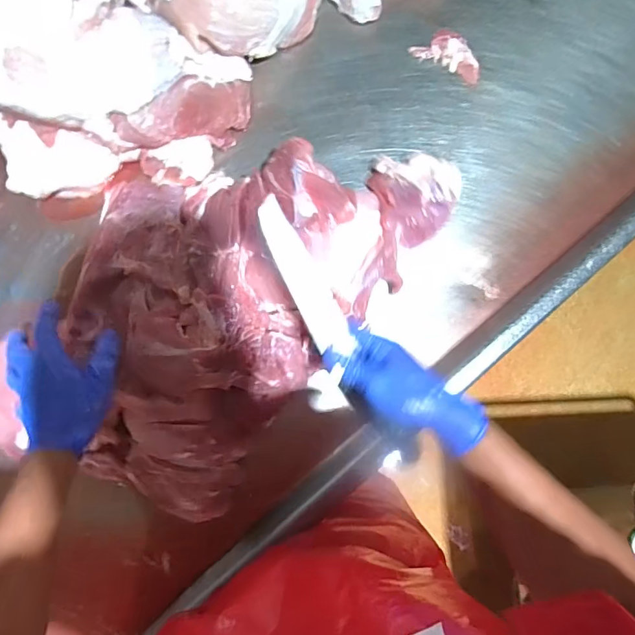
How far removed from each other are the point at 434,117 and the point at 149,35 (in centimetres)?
37.8

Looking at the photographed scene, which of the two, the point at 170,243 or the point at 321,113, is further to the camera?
the point at 321,113

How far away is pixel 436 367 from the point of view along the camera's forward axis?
0.605 meters

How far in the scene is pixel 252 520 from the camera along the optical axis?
56.0cm

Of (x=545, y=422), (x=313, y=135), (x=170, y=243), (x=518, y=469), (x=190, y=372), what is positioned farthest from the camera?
(x=545, y=422)

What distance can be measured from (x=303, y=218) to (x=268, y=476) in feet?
1.080

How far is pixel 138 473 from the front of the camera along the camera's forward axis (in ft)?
1.660

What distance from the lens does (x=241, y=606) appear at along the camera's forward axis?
0.315 meters

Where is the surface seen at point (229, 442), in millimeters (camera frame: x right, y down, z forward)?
(-100, 143, 508)

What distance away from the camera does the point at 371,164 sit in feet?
1.940

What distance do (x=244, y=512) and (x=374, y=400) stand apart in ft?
0.881

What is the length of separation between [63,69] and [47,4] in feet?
0.223

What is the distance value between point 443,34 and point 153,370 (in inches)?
23.44

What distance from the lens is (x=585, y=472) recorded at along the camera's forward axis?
1385 mm

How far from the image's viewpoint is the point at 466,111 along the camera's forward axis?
62.1 centimetres

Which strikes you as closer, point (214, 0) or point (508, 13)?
point (214, 0)

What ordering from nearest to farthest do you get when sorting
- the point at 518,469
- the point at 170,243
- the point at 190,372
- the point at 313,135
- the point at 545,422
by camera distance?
the point at 518,469
the point at 190,372
the point at 170,243
the point at 313,135
the point at 545,422

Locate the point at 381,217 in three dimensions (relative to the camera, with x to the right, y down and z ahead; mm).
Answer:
(82, -128, 569)

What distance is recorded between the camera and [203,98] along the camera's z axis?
548mm

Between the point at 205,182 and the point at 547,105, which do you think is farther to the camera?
the point at 547,105

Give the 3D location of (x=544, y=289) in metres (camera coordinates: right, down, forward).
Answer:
(0.296, -0.036, 0.581)

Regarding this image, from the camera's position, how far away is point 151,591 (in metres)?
0.526

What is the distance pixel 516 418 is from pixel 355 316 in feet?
3.530
